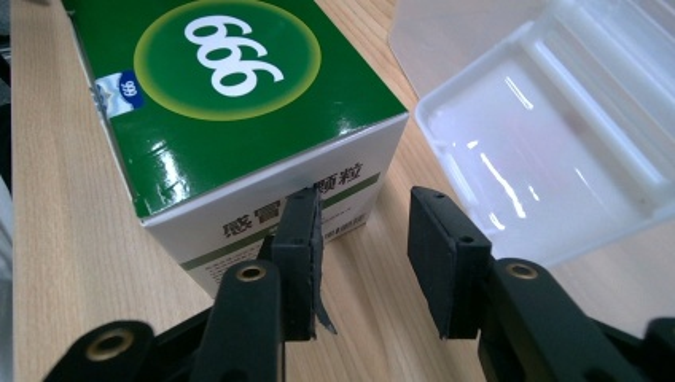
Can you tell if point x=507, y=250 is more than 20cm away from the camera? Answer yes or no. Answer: no
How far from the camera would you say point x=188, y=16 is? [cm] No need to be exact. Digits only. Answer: 11
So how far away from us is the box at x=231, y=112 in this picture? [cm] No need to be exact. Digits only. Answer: 9
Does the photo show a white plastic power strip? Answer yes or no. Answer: no
